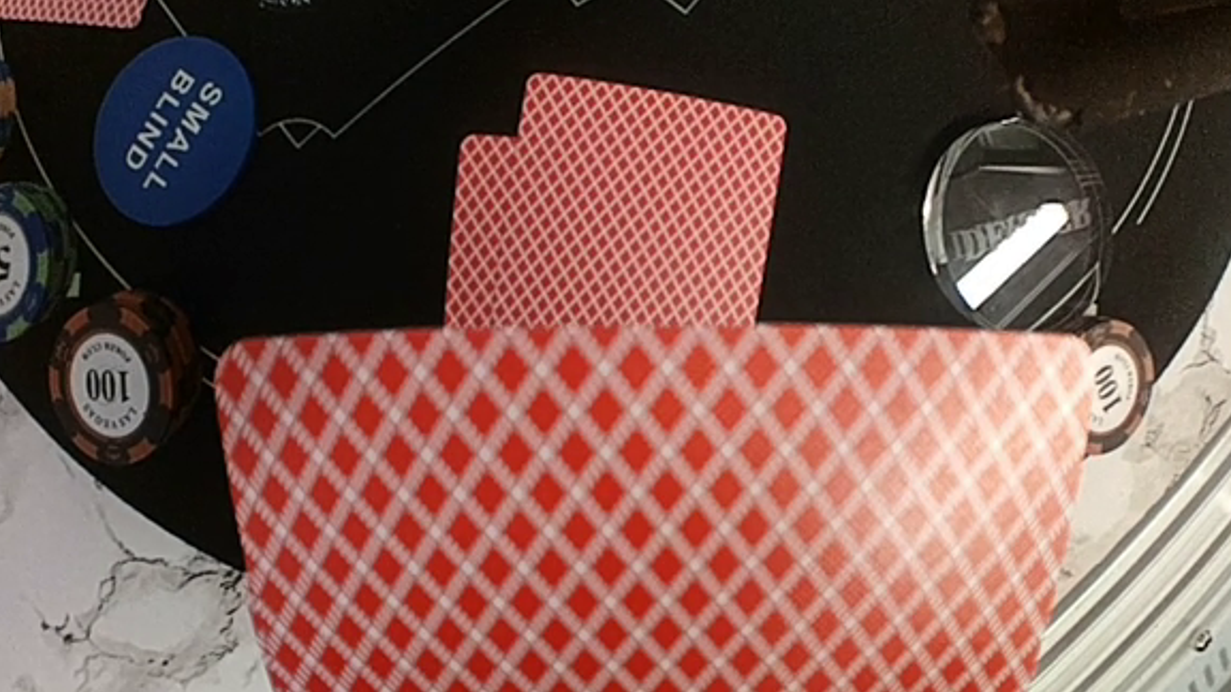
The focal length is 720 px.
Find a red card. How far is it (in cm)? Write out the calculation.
Pixel: (627, 212)
Edges: (458, 196), (768, 230)
Apparent size = √((768 - 458)² + (230 - 196)²) = 312 px
Actual size ≈ 7.5 cm
Distance = focal length × actual size / apparent size = 720 × 7.5 / 312 = 17.3 cm
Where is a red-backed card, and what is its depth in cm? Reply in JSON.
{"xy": [650, 624], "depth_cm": 5.1}
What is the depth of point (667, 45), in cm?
15.5
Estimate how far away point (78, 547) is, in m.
0.166
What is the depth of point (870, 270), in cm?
17.6
